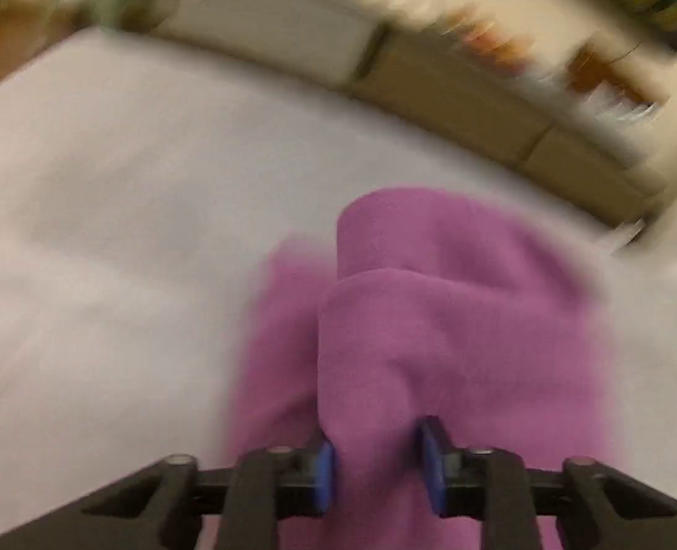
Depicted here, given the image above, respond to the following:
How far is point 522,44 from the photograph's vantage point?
1.292 meters

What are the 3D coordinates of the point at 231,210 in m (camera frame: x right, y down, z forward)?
(-0.072, -0.044, 0.308)

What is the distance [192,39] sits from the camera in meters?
1.223

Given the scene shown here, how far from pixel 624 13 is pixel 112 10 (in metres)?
1.677

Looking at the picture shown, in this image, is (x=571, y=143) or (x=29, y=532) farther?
(x=571, y=143)

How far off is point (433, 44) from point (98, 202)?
45.39 inches

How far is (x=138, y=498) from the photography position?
0.078 meters

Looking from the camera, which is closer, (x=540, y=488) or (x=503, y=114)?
(x=540, y=488)

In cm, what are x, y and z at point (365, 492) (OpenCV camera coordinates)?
(0.7, 6.7, 13.3)

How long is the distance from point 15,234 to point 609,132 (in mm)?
1549

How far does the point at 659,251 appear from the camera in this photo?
66.23 inches

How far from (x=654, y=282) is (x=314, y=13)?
108.9cm

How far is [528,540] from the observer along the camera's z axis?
0.061 meters

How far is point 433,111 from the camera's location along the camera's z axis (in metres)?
1.312

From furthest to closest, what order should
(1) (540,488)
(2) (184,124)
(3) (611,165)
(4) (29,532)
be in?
(3) (611,165)
(2) (184,124)
(1) (540,488)
(4) (29,532)

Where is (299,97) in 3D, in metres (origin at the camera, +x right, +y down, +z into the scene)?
(-0.042, -0.184, 0.459)

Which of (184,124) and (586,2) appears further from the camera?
(586,2)

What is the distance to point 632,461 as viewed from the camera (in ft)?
0.944

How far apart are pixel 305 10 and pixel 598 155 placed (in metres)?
1.015

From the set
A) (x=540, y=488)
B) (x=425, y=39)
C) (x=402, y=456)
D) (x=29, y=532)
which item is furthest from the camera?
(x=425, y=39)

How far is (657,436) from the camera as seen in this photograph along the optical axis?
1.052 feet

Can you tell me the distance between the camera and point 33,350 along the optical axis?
0.631ft

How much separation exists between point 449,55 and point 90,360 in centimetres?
125.6
